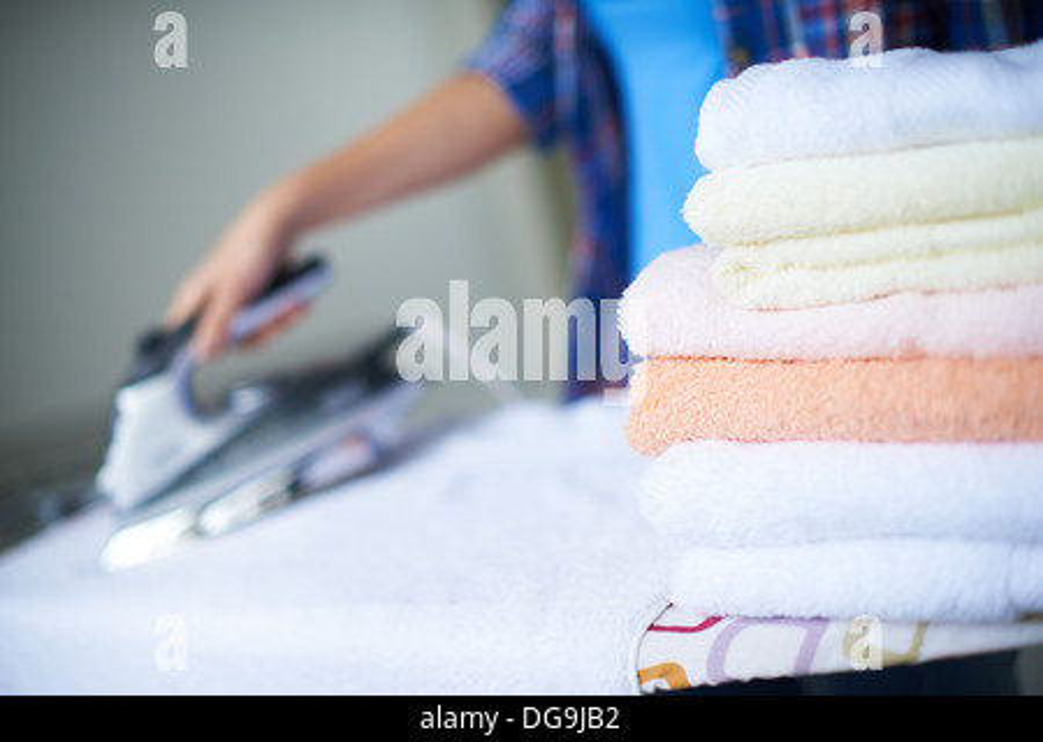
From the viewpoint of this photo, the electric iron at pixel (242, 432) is 1194 mm away.
